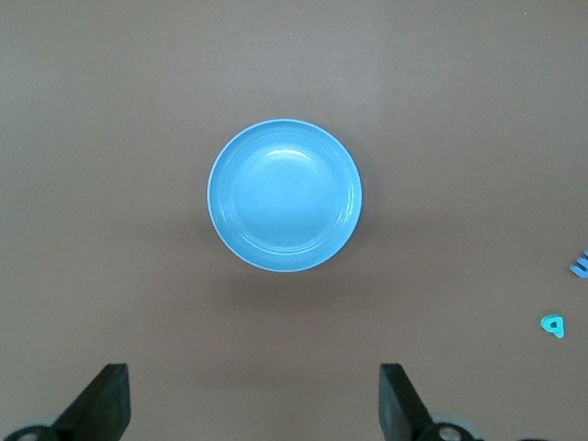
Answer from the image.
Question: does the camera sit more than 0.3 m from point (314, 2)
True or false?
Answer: True.

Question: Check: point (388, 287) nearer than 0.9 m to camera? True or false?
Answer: True.

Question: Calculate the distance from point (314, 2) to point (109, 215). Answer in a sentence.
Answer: The distance of point (314, 2) from point (109, 215) is about 0.387 m.

